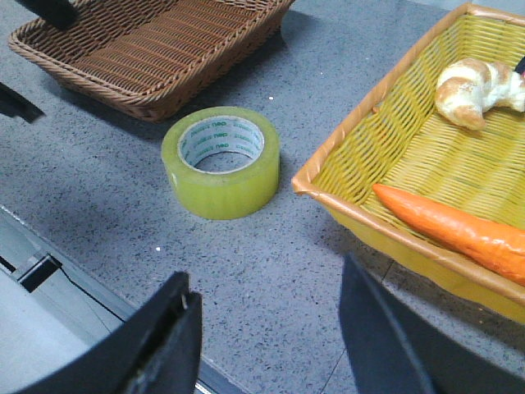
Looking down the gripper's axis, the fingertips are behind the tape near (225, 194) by 23.2 cm.
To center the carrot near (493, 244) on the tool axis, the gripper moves 16.6 cm to the right and 7.2 cm down.
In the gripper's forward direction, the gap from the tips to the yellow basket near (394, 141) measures 30.1 cm.
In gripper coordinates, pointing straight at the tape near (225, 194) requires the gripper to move down.
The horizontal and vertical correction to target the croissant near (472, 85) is 21.3 cm to the right and 2.2 cm up.
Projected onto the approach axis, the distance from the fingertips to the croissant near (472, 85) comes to 33.3 cm.
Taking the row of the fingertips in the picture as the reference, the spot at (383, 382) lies below it.
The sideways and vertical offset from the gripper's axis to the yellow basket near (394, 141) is 13.1 cm to the right and 2.9 cm down.
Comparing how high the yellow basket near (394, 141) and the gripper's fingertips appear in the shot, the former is higher.
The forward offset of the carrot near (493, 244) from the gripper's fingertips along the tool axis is 16.7 cm.
